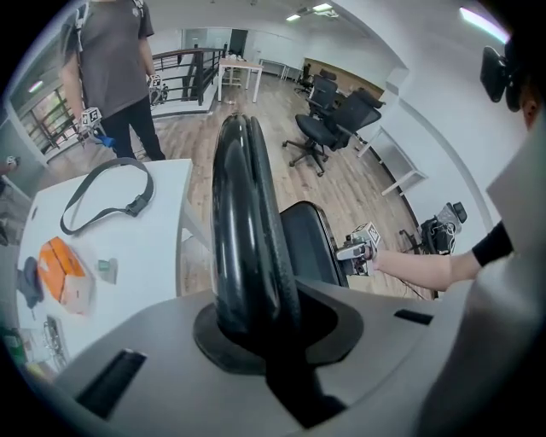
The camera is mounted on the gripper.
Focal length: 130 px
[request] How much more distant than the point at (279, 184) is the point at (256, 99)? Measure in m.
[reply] 0.94 m
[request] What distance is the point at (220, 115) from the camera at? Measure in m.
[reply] 1.65 m
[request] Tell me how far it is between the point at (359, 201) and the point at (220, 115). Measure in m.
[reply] 2.43 m
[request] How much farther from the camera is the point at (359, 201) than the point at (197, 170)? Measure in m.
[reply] 0.42 m
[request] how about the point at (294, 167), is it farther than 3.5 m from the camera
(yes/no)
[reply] No
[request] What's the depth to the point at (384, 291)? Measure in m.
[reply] 1.07 m
